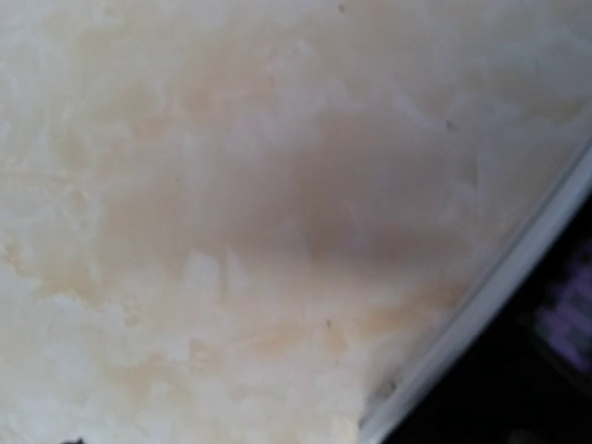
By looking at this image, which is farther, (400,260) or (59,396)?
(59,396)

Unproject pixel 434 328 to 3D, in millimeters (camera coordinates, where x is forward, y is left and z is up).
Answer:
(142, -44, -33)

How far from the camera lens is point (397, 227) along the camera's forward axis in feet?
0.481

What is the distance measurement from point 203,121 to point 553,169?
11.9 cm

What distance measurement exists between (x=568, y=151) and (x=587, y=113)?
1.5 cm

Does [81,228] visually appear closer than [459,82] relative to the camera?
No

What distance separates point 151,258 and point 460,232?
0.343 feet

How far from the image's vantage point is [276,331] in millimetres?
152

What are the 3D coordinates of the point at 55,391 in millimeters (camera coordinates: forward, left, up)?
(167, 93, -66)

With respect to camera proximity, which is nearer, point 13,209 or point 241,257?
point 241,257

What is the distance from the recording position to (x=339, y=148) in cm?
15.2

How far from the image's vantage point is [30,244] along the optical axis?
0.175 metres

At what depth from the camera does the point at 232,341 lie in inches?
6.08

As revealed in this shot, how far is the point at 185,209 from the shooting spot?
6.36 inches

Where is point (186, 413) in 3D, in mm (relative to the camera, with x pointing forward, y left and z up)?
(156, 37, -66)

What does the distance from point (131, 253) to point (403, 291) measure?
0.312 feet

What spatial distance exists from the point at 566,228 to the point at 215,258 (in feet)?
0.352

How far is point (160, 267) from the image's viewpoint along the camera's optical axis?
0.162 meters

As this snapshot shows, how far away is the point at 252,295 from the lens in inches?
6.08

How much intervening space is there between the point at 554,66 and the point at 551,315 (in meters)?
0.086

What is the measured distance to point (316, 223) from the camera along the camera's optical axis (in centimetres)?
15.2
